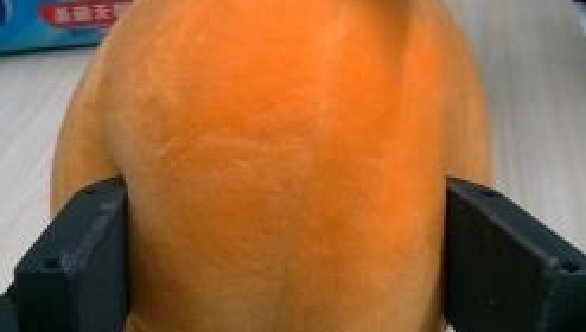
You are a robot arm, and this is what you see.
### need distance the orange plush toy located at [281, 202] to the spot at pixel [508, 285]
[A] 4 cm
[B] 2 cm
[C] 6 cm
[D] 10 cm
[A]

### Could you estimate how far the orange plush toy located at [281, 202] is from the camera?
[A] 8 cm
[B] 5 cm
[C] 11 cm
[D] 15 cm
[A]

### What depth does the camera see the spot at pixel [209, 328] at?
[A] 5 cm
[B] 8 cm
[B]

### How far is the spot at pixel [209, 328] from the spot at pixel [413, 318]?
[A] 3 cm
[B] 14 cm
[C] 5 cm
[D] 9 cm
[A]

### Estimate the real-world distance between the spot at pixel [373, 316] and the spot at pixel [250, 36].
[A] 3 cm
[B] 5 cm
[B]

